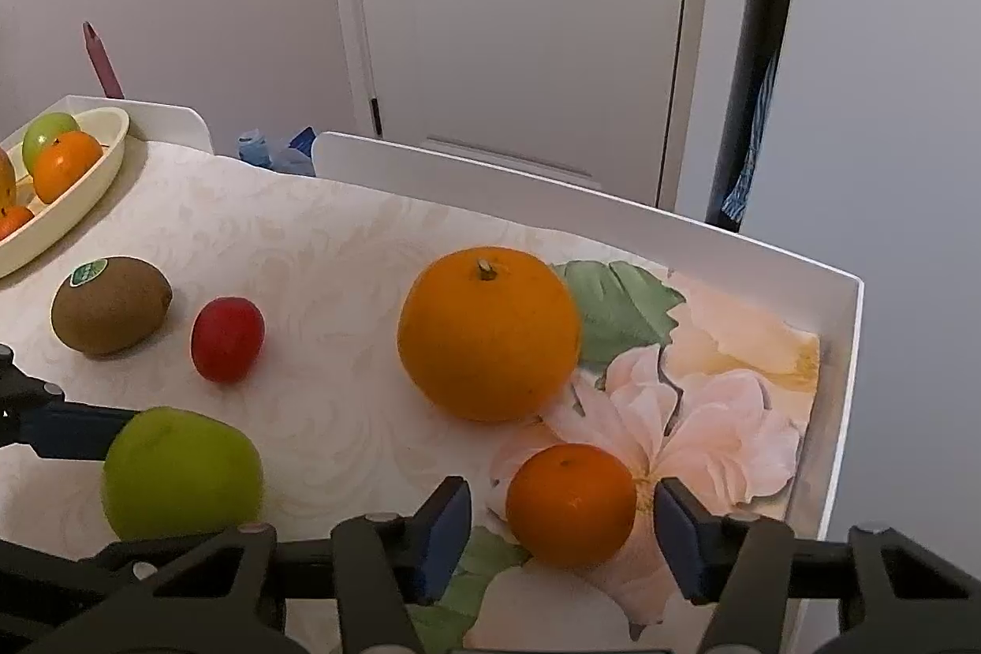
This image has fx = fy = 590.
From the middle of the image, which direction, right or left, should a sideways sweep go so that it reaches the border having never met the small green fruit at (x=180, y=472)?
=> right
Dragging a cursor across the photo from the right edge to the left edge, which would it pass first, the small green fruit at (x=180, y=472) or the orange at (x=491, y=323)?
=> the orange
